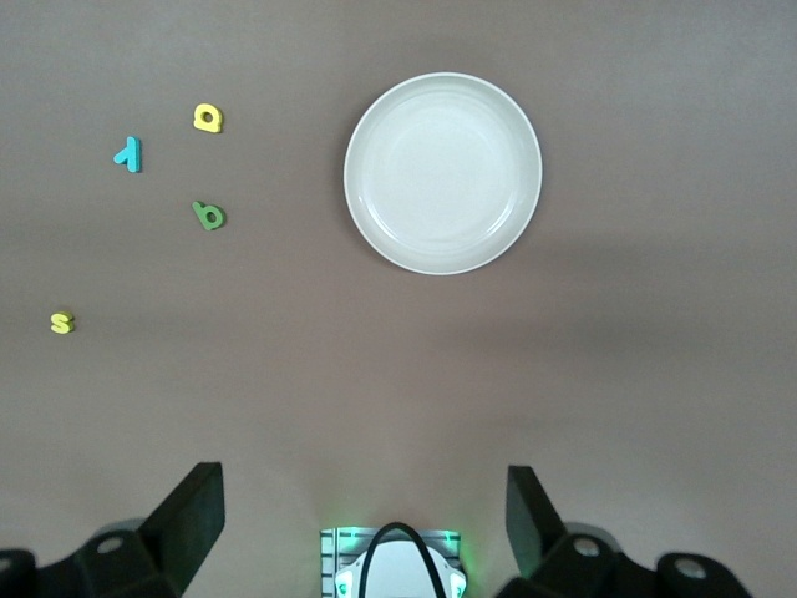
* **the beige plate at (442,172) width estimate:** 19.8 cm.
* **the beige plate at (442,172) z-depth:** 49.9 cm.
